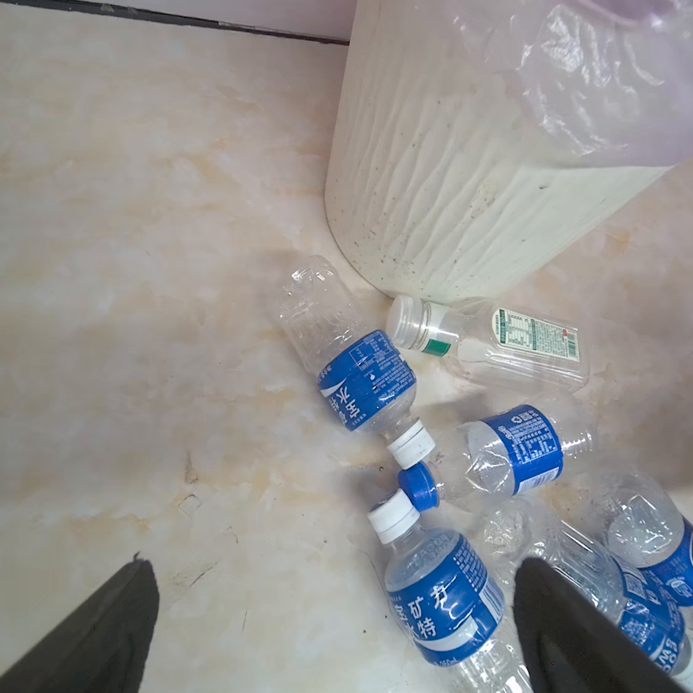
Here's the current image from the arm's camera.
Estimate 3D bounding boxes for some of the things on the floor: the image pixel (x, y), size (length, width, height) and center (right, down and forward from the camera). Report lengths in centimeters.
- clear plastic bottle: [474, 466], [14.3, 5.5, 6.1], [10.7, 8.1, 31.7] cm

